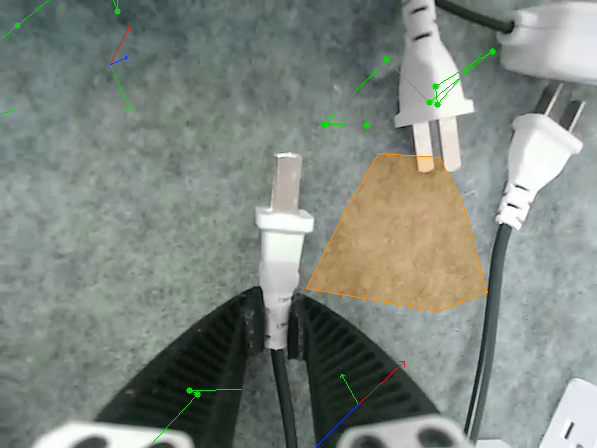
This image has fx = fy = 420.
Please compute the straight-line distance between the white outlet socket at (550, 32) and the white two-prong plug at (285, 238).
Around 10.1 centimetres
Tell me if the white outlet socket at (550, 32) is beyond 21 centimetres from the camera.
No
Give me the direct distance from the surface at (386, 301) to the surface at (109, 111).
Around 9.8 centimetres
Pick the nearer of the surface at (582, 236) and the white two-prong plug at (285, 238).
The white two-prong plug at (285, 238)
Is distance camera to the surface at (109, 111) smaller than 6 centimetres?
No
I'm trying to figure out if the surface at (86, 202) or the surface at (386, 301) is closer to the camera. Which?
The surface at (86, 202)
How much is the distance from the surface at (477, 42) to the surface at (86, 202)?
Around 12.8 centimetres
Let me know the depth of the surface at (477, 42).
Around 13.9 centimetres
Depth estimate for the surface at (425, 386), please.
Around 14.9 centimetres
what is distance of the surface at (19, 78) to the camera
Around 9.7 centimetres
